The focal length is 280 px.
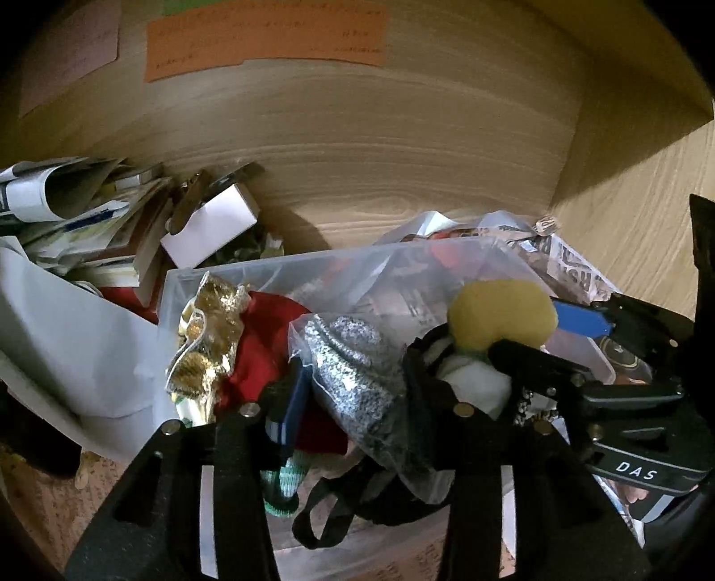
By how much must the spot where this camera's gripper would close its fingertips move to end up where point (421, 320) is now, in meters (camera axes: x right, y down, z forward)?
(0.057, -0.008, 0.105)

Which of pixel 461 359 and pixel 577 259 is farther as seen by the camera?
pixel 577 259

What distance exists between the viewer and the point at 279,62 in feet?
0.519

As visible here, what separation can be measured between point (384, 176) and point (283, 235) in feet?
0.392

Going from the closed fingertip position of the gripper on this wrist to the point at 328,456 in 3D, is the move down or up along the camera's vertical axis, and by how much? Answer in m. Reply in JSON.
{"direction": "down", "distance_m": 0.041}

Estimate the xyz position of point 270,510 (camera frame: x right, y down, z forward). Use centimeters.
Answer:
(-3.6, 9.2, 8.3)

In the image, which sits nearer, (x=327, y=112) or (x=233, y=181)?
(x=233, y=181)

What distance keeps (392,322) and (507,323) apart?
0.382ft

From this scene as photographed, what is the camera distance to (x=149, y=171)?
0.161 m

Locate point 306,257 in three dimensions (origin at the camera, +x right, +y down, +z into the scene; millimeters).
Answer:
(-30, -19, 162)

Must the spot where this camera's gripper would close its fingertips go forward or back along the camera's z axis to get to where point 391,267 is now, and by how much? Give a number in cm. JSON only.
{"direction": "forward", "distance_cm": 8.3}

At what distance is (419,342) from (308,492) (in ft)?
0.350

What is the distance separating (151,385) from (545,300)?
10.44 inches

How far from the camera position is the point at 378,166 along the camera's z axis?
0.253 meters

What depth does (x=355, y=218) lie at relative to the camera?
0.289 m

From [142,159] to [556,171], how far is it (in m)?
0.518

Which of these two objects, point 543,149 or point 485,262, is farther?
point 543,149

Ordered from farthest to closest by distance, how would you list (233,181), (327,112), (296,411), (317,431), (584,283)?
(584,283) > (327,112) > (233,181) > (317,431) > (296,411)

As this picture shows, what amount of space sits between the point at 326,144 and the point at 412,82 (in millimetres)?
102

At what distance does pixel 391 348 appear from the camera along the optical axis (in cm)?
11.9

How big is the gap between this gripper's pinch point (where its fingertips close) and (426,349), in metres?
0.045

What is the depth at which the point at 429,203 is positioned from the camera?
301mm

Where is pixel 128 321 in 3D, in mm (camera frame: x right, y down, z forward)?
(-156, 21, 140)

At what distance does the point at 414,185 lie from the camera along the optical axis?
0.917 feet

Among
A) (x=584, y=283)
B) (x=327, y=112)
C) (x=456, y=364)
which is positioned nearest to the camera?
(x=456, y=364)

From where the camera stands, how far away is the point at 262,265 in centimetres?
15.2

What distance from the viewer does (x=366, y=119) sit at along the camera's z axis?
216mm
